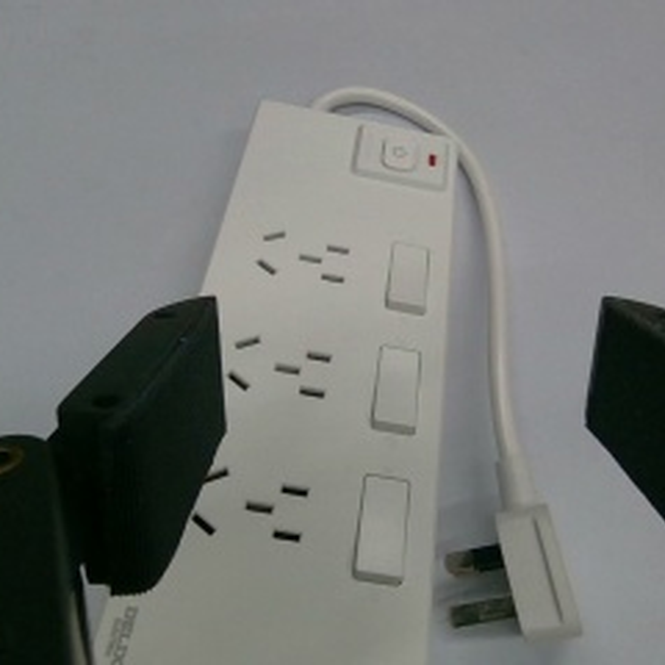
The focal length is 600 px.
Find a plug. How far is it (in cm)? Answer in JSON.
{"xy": [541, 602], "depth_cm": 16.1}
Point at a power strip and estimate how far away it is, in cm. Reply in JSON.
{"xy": [297, 586], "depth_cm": 16.1}
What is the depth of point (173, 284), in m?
0.227
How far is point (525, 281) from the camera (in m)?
0.254
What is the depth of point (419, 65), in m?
0.310
